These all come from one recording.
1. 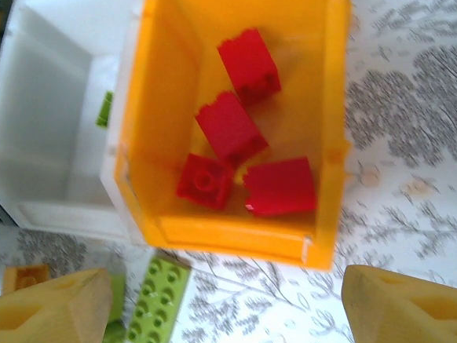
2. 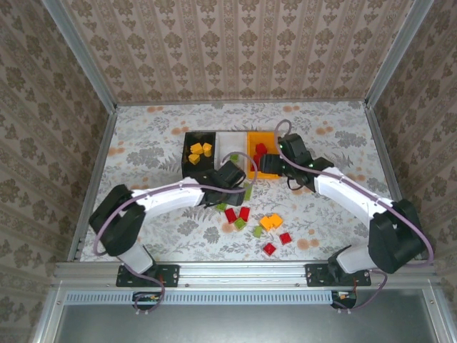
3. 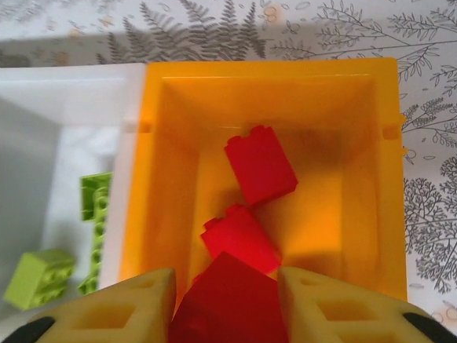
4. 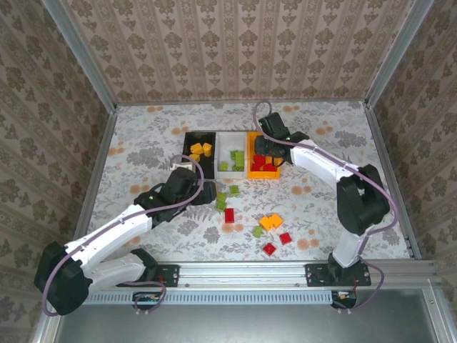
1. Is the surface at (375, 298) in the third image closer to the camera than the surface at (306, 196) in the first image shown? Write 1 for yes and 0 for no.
1
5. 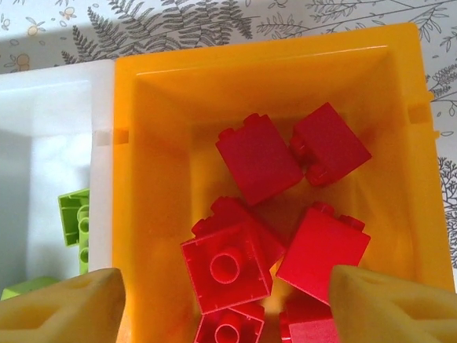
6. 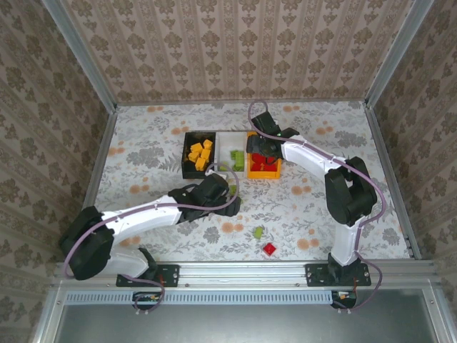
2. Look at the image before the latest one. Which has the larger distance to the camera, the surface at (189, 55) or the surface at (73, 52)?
The surface at (73, 52).
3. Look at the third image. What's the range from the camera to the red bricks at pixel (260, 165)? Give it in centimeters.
18.1cm.
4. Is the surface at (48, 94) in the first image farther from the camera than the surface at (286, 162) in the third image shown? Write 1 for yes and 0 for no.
1
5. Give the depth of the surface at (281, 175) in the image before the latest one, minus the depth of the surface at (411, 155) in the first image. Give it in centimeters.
-4.6cm.
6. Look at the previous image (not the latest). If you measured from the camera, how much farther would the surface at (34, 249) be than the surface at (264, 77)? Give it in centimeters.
8.2cm.
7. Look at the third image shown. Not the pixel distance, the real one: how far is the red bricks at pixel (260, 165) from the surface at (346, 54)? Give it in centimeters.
11.1cm.
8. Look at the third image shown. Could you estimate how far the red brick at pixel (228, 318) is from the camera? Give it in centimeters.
8.6cm.
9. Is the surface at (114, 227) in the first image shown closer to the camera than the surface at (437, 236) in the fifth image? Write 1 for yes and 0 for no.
0
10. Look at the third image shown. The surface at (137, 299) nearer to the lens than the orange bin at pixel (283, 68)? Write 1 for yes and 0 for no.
1
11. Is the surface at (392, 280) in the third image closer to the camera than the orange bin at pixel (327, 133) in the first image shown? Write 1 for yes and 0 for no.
1
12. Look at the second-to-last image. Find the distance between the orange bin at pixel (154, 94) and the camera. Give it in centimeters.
13.5cm.
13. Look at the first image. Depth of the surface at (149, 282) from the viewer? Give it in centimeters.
22.8cm.
